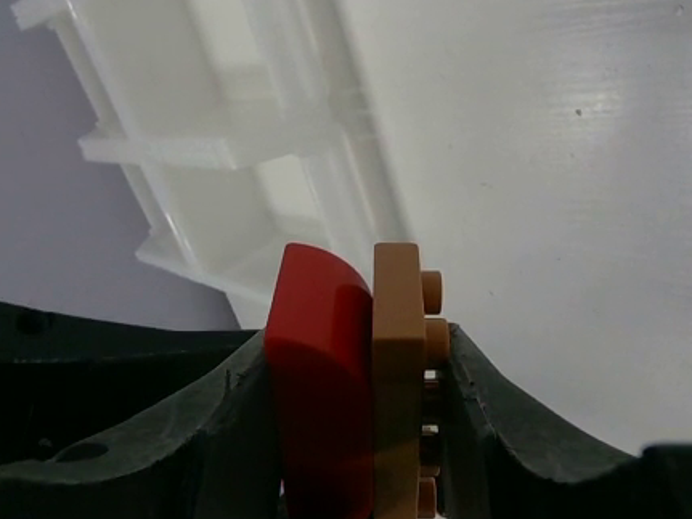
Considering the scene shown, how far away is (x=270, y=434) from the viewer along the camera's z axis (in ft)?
0.386

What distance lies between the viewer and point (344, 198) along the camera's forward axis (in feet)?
1.322

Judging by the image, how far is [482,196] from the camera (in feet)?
1.177

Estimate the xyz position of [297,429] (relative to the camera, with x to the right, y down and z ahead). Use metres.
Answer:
(-0.010, 0.034, 0.129)

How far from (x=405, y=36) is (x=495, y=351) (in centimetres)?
21.1

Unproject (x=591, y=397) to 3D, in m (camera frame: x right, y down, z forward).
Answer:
(0.149, 0.084, 0.374)

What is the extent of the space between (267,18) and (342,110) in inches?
2.73

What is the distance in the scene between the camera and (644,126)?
0.265 metres

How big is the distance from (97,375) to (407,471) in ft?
0.272

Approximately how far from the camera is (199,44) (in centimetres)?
50.1

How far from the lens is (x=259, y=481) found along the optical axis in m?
0.108

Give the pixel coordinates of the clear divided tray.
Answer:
(228, 82)

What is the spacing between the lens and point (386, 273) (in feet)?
0.432

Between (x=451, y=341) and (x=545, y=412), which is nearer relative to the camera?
(x=545, y=412)

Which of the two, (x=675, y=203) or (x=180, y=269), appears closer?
(x=675, y=203)

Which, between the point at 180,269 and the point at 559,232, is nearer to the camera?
the point at 559,232

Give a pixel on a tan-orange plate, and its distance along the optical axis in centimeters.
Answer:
(397,389), 12.3 centimeters

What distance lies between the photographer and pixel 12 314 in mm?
168

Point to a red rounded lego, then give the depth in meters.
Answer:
(323, 381), 0.121 meters

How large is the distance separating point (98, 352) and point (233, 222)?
38.3 cm
